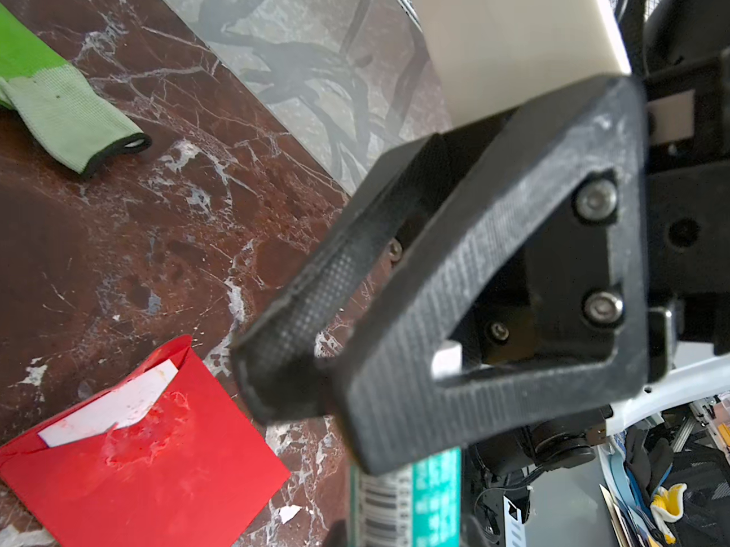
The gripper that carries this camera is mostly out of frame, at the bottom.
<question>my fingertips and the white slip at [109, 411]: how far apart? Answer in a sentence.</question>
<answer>The distance separating the white slip at [109, 411] from the fingertips is 19.9 cm.</answer>
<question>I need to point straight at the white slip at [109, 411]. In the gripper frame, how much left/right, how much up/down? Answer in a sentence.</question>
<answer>The in-plane displacement from the gripper axis to the white slip at [109, 411] amounts to 16.3 cm to the left and 4.7 cm down.</answer>
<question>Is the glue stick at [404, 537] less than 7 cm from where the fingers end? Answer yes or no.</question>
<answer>yes</answer>
